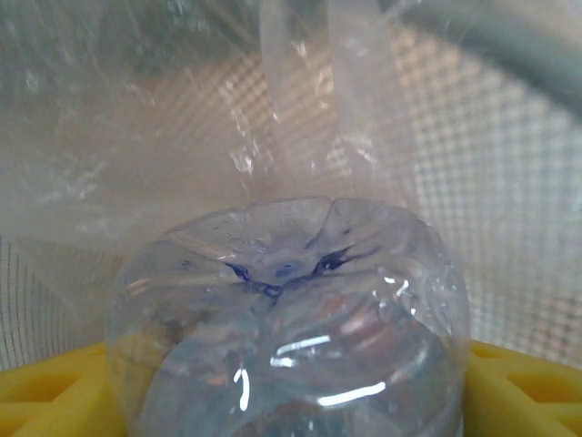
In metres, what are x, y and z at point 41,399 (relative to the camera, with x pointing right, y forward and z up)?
(-0.049, 0.070, -0.035)

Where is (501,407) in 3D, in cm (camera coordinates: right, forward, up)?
(3.8, 6.4, -3.4)

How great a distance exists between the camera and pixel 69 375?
0.230 feet

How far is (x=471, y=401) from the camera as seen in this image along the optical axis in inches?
2.88

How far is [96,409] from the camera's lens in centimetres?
6.5

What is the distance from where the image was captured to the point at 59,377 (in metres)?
0.071

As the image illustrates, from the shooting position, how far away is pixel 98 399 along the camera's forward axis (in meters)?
0.066

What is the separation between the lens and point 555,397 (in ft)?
0.225

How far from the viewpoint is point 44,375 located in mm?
71

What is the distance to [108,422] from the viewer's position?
0.070 metres

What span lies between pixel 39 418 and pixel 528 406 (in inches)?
3.12

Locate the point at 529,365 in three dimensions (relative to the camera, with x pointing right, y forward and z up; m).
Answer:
(0.049, 0.072, -0.029)

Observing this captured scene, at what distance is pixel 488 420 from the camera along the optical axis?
68 millimetres
